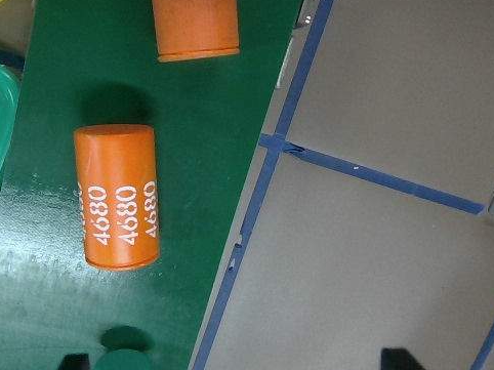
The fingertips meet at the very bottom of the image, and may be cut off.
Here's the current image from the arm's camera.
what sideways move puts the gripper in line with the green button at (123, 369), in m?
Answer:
Just about 0.061 meters left.
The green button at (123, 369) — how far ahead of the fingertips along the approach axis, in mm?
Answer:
149 millimeters.
